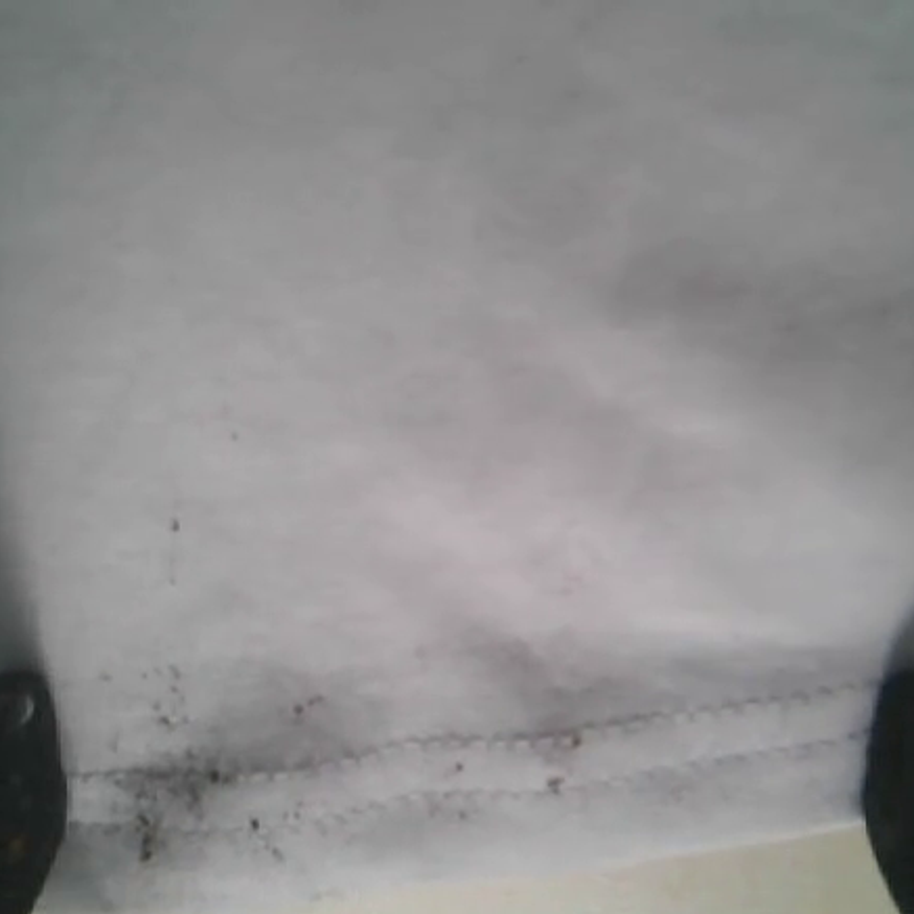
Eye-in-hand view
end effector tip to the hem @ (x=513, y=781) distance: 0.8 cm
